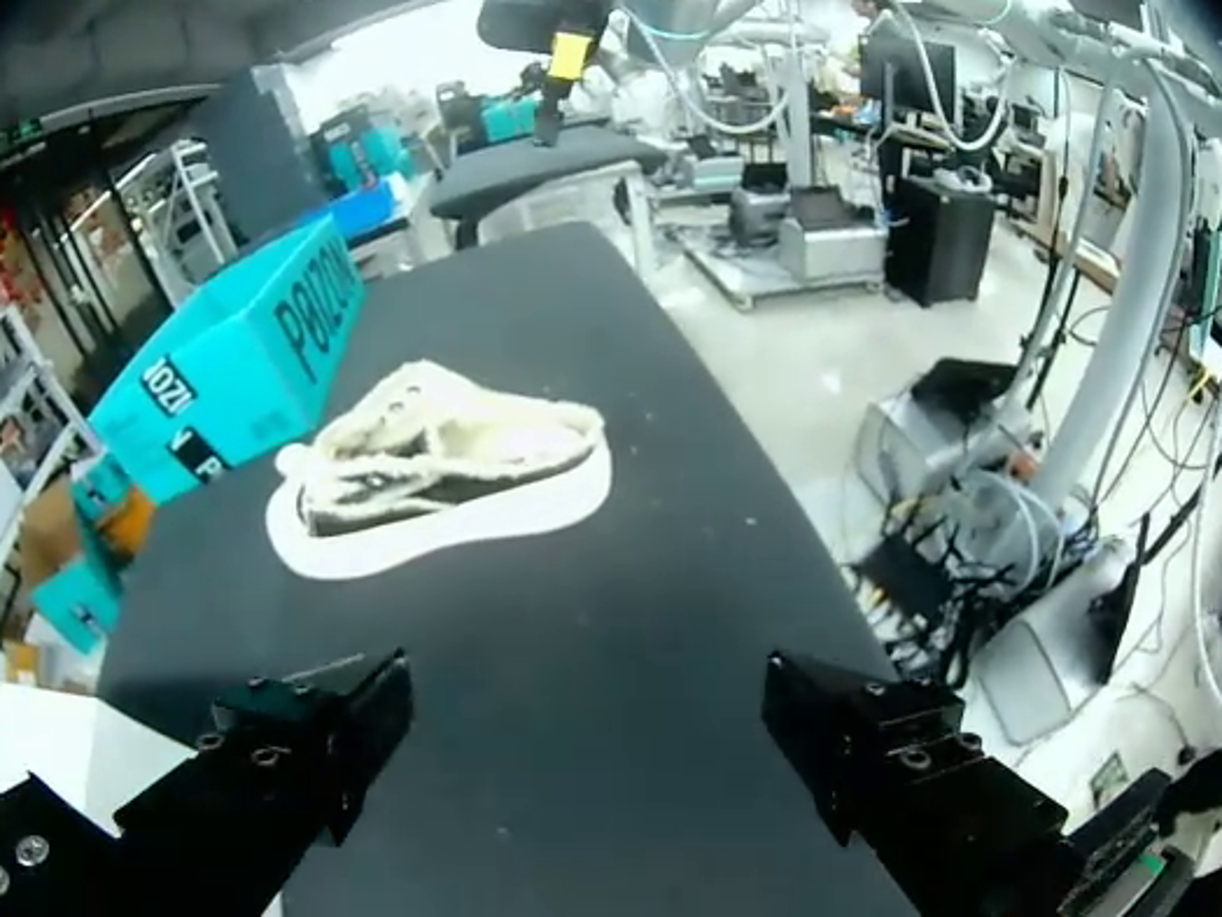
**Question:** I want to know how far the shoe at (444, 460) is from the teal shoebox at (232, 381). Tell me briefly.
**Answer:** roughly 32 centimetres

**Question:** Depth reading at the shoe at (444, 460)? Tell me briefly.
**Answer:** Somewhere near 27 centimetres.

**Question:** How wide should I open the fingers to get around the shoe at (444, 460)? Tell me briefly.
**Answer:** Around 13 centimetres, I'd say.

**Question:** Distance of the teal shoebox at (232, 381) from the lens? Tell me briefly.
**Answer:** Approximately 40 centimetres.

